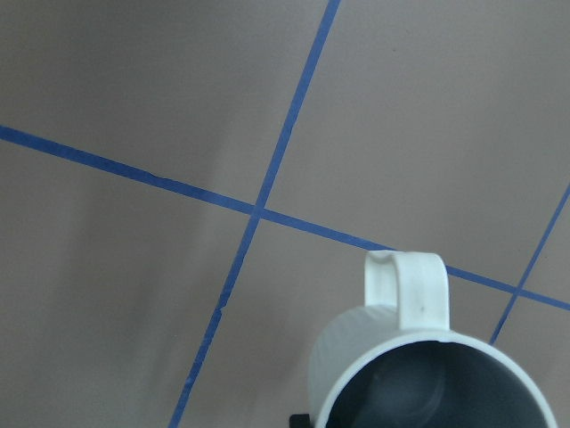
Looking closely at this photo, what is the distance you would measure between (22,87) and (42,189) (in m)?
0.075

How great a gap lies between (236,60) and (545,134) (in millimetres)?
381

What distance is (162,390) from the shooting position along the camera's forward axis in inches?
15.98

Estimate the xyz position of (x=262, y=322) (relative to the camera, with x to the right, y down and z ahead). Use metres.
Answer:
(-0.024, 0.108, 0.425)

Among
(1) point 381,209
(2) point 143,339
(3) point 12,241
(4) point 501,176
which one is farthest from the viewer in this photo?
(4) point 501,176

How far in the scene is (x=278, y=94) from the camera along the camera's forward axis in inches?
14.28

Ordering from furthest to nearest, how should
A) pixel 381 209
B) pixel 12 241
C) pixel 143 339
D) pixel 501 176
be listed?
pixel 501 176
pixel 381 209
pixel 143 339
pixel 12 241

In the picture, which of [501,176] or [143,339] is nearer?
[143,339]

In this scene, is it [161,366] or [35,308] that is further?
[161,366]

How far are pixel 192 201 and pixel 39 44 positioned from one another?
159 mm

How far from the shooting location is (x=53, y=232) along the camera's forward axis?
33.0 cm

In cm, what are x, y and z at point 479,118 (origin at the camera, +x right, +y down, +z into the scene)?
(21.0, -10.6, 44.8)

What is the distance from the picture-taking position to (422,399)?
207mm

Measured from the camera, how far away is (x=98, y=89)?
312 mm

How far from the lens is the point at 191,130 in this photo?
345 mm

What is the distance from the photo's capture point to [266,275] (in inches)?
16.17

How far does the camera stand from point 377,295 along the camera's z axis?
0.199 metres

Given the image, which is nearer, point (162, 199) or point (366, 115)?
point (162, 199)

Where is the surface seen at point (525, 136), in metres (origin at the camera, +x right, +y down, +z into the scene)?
(0.278, -0.092, 0.479)

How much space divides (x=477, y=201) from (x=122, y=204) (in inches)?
15.16

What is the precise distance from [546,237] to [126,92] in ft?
1.749

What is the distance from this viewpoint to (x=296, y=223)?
40.6cm

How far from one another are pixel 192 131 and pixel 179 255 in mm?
111
